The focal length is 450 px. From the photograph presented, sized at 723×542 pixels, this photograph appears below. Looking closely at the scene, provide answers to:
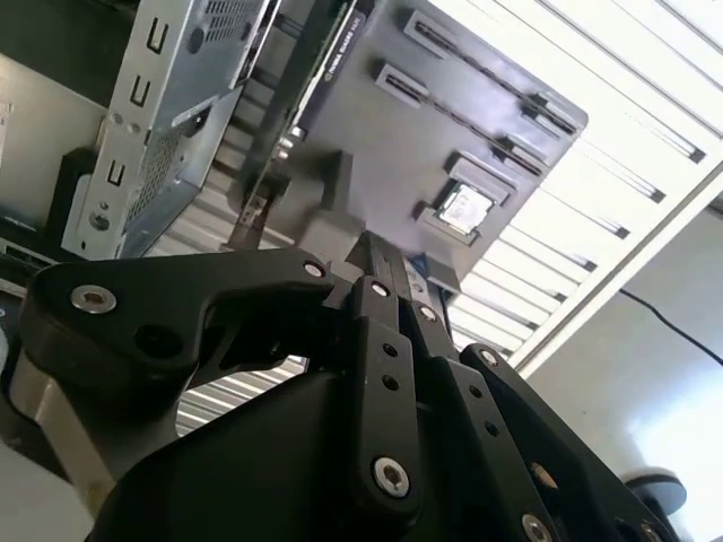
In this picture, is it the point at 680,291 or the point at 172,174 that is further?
the point at 680,291

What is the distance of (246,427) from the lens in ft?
0.22

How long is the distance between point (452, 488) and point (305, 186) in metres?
0.31

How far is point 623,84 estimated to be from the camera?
1.066ft

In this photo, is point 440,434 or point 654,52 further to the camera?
point 654,52

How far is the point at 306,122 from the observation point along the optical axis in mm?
267

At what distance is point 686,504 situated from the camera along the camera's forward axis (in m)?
1.77

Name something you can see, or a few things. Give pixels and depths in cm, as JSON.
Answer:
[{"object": "ram", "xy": [323, 67], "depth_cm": 24.9}]

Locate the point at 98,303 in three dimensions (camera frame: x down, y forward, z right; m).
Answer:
(0.005, 0.071, -0.042)

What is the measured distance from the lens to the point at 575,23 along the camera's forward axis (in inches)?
12.00

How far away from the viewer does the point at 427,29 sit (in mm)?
282

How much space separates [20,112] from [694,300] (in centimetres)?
100.7

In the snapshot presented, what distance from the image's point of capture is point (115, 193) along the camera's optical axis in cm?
19.3

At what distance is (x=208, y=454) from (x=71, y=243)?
191mm

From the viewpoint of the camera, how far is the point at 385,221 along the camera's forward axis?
37.5 centimetres

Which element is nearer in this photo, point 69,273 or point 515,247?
point 69,273

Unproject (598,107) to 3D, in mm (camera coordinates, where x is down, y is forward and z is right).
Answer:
(-123, 334, 179)

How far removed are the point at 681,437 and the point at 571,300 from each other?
4.678ft
